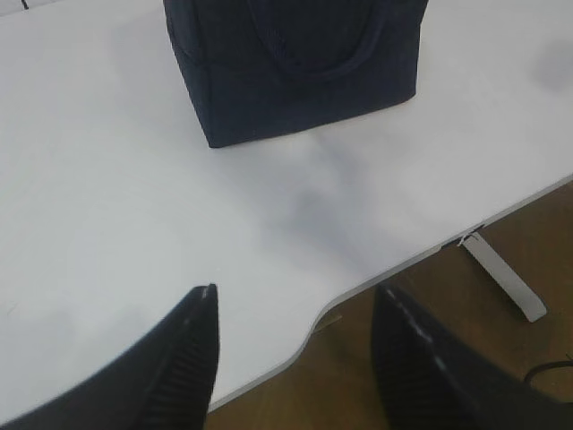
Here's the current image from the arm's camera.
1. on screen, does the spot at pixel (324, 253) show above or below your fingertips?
The spot at pixel (324, 253) appears above the fingertips in the image.
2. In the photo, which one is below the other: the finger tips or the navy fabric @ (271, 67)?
In the photo, the finger tips are below the navy fabric @ (271, 67).
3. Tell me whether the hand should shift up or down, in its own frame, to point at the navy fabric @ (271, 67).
It's up.
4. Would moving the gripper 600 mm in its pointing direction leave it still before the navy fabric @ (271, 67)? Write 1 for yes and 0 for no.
0
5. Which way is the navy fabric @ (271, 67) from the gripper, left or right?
It's left for the navy fabric @ (271, 67).
